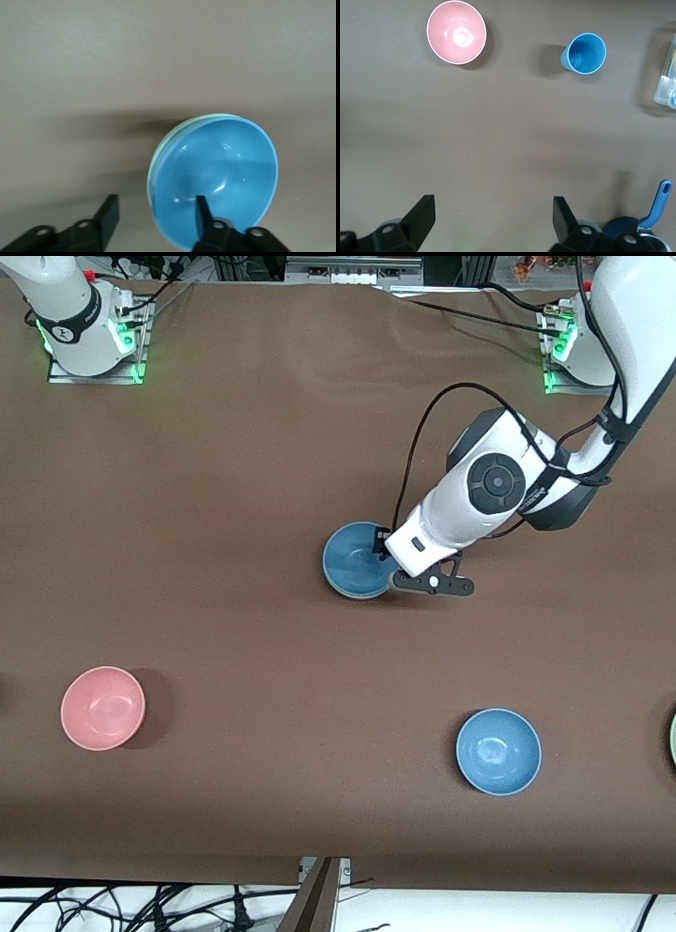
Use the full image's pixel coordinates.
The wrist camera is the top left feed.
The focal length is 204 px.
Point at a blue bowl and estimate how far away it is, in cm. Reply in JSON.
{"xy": [220, 178], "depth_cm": 24.2}
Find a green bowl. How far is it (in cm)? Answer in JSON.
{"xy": [150, 179], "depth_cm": 18.6}
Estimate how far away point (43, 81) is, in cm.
20.3
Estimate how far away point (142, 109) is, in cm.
23.2
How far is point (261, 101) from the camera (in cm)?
26.5
